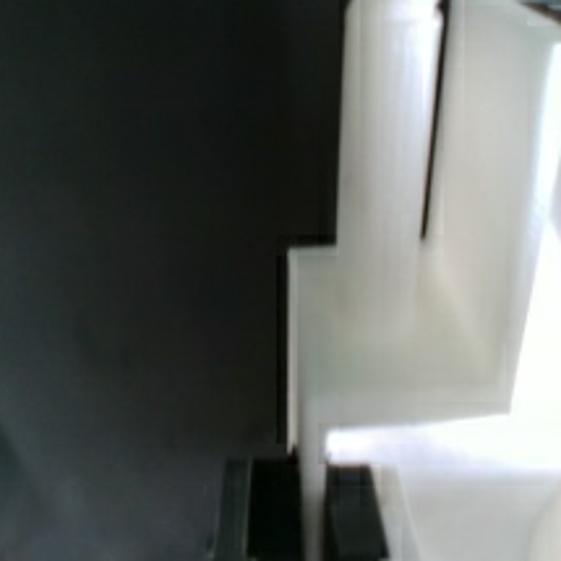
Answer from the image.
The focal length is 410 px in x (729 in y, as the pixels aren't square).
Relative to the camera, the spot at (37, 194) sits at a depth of 0.13 meters.
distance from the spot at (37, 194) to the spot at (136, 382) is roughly 0.05 meters
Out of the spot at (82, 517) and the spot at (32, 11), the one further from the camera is the spot at (82, 517).
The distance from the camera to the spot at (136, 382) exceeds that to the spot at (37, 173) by 0.02 meters.
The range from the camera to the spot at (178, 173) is 0.13 meters.
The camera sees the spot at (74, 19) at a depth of 0.11 meters.
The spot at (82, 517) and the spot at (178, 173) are 0.09 meters apart.
